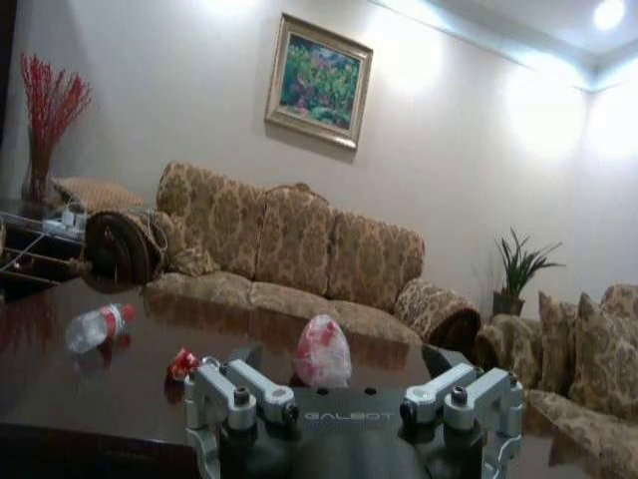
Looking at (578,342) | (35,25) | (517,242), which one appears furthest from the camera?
(517,242)

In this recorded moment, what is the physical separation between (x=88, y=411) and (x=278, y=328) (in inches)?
30.01

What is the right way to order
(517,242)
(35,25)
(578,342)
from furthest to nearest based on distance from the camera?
1. (517,242)
2. (35,25)
3. (578,342)

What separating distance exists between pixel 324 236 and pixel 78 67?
2128 millimetres

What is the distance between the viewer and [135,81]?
8.347 feet

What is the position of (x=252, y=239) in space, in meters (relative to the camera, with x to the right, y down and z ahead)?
(-0.532, -0.026, 2.454)

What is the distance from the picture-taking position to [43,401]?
605 millimetres

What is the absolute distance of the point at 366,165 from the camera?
291.6 cm

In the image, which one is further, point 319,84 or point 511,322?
point 319,84

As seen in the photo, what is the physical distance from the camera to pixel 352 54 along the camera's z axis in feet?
9.227

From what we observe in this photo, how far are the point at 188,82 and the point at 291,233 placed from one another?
1252 mm

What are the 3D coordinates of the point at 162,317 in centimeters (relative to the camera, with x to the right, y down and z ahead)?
(-55.6, 19.0, 111.9)

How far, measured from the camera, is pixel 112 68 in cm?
251.0

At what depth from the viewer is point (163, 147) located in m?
2.612

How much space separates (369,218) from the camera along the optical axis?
2697mm

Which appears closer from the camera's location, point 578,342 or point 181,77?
point 578,342

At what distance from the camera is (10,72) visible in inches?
94.03

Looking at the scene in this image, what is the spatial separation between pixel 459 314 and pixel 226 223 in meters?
1.678

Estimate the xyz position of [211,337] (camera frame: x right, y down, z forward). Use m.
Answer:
(-0.368, 0.231, 1.069)

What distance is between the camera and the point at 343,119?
284.9 centimetres

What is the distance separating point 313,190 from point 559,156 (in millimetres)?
2517

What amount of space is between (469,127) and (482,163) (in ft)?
0.967

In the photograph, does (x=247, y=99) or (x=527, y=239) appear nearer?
(x=247, y=99)
